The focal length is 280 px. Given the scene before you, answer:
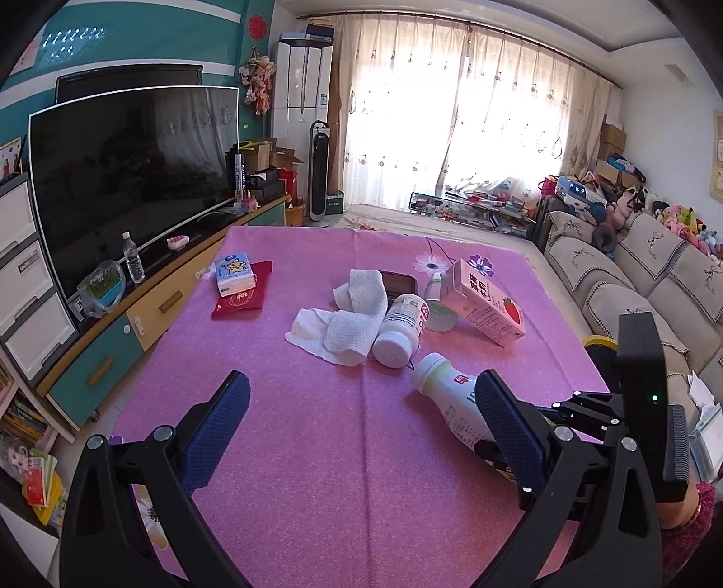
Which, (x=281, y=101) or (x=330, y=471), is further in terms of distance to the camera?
(x=281, y=101)

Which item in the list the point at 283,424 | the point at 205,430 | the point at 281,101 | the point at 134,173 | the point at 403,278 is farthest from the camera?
the point at 281,101

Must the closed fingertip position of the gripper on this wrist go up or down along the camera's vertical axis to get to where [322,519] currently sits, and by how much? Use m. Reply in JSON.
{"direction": "down", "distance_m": 0.129}

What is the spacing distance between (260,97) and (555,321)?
2.41 metres

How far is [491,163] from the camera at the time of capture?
2373 mm

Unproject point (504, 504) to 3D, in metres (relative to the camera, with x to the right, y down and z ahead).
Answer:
(0.124, 0.175, 0.163)

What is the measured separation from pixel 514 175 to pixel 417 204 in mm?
1134

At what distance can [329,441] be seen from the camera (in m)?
0.21

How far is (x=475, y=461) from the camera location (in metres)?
0.20

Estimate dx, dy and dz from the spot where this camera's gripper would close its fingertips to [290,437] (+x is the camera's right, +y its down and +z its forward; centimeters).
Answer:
(-5.8, 8.5, 8.2)

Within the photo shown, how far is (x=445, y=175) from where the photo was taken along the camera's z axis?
8.517 ft

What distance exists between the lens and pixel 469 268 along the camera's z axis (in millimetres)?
305

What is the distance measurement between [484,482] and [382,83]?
300.1cm

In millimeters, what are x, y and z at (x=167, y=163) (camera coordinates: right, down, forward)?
(-1057, -743, 1139)

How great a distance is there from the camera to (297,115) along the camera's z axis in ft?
6.69

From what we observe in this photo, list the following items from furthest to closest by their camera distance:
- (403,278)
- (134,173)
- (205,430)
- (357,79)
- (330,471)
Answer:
1. (357,79)
2. (134,173)
3. (403,278)
4. (330,471)
5. (205,430)

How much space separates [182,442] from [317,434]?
17.6 cm

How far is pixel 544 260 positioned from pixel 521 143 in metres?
1.26

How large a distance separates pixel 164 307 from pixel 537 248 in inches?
110.23

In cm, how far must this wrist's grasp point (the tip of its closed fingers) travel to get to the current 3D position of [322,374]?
15.4

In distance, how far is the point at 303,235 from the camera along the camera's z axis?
49.5cm

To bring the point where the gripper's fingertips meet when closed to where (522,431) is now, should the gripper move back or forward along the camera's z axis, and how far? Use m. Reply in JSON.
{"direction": "back", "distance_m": 0.064}

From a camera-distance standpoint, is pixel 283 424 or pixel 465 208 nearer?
pixel 283 424

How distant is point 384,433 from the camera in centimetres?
22.4

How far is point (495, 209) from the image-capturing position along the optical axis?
231.1cm

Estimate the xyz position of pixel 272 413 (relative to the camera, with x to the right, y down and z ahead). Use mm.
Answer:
(-79, 105, 230)
